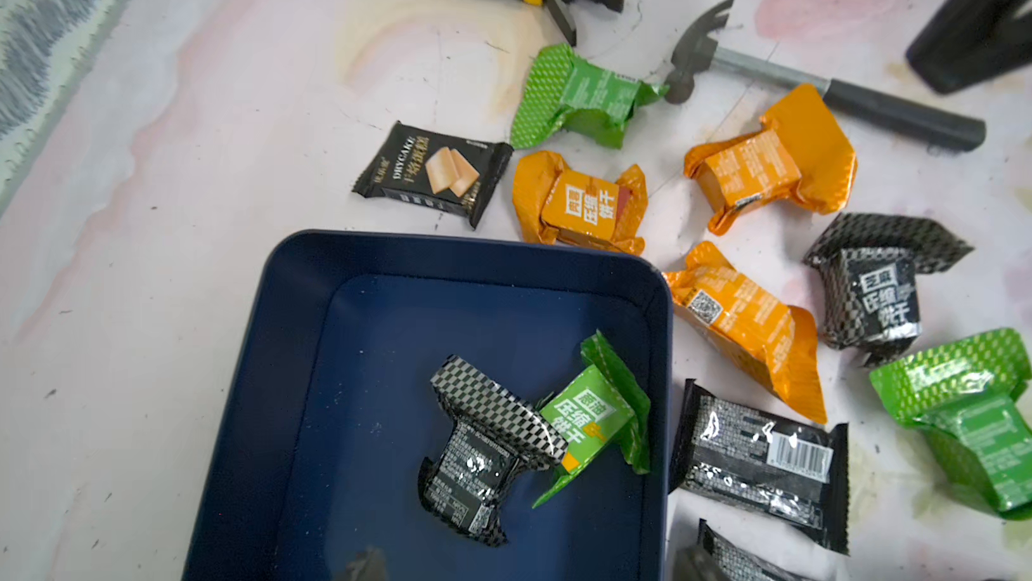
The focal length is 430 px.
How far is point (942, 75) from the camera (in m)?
0.097
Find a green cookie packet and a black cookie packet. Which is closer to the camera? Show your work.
Green cookie packet: at (598, 410), depth ≈ 20.2 cm
Black cookie packet: at (430, 169), depth ≈ 25.0 cm
Depths: 20.2 < 25.0
Closer: green cookie packet
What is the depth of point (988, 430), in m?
0.187
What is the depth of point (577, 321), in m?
0.234
